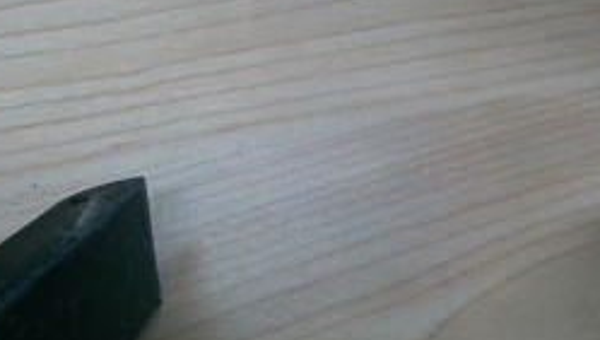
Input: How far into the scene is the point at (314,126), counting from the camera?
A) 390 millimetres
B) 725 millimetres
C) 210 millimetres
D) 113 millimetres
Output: D) 113 millimetres
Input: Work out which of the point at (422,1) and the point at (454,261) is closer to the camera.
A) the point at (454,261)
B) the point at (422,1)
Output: A) the point at (454,261)
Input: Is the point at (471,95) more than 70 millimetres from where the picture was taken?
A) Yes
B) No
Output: A) Yes
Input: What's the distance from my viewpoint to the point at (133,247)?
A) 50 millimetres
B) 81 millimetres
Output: B) 81 millimetres
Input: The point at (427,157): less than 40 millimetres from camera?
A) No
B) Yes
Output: A) No
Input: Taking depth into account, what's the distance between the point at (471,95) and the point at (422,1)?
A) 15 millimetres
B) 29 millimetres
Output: B) 29 millimetres
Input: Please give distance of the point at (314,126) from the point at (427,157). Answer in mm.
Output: 25 millimetres.
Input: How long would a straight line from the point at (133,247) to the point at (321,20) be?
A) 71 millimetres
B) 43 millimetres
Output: A) 71 millimetres
